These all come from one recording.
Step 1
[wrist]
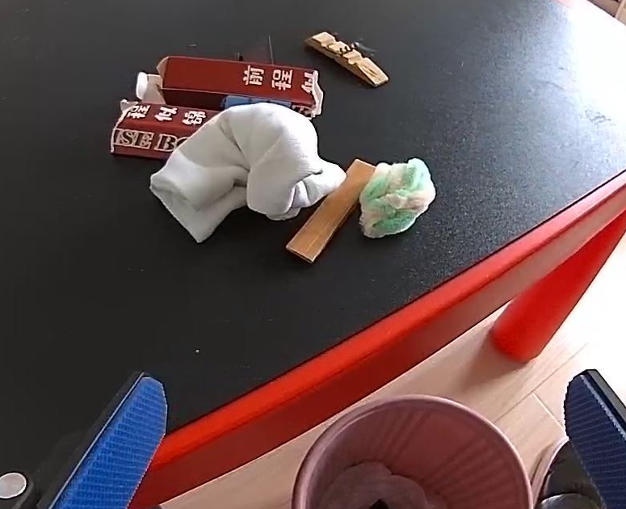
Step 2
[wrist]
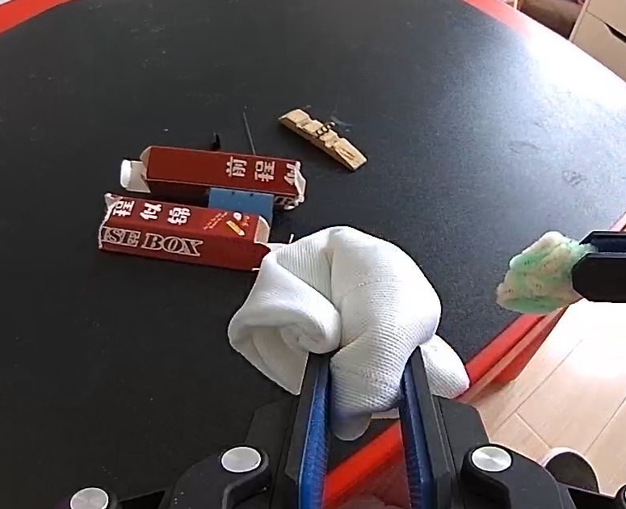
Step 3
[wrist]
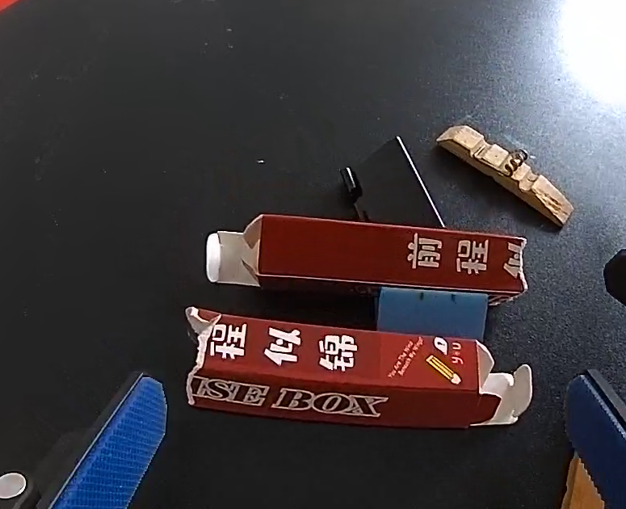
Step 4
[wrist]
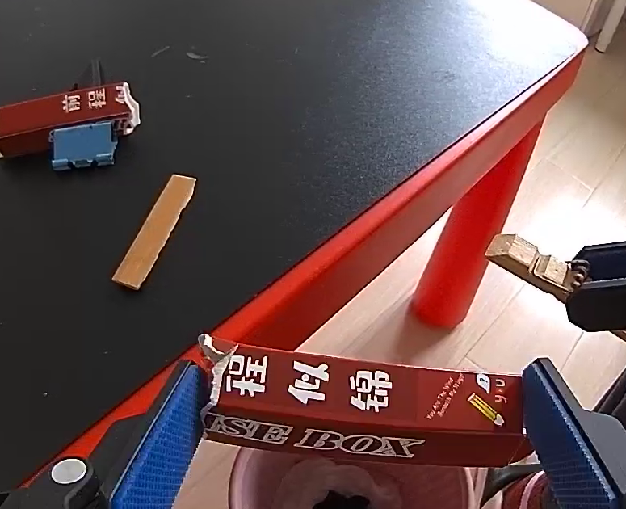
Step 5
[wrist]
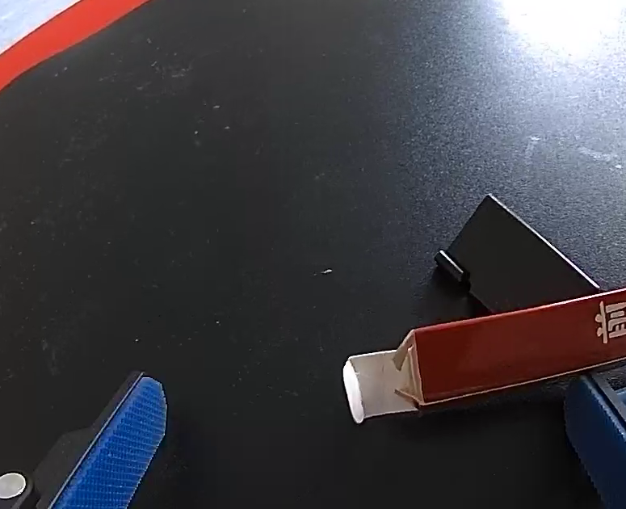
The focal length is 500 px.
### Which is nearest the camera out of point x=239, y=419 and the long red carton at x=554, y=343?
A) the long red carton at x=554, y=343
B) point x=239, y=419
A)

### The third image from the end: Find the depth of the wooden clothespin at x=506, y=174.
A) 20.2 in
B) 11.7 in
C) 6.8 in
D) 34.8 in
C)

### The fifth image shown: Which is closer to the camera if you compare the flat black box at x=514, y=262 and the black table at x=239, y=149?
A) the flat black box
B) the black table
A)

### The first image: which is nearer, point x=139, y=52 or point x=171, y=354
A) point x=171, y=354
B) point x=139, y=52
A)

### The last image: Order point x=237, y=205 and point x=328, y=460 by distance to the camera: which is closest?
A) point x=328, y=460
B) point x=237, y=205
A)

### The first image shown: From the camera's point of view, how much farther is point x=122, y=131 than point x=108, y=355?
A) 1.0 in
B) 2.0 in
B)

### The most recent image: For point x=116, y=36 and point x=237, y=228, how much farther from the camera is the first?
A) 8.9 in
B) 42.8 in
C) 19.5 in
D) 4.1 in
D)

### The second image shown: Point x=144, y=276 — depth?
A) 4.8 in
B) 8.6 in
B)

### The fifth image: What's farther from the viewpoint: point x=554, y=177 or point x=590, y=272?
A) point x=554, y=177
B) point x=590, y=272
A)

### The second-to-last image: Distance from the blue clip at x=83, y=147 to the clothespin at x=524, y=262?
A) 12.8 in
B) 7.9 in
B)

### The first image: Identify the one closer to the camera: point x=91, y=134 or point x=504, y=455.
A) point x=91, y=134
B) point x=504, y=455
A)

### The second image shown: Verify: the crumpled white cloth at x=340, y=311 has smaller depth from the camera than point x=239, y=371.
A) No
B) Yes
B)

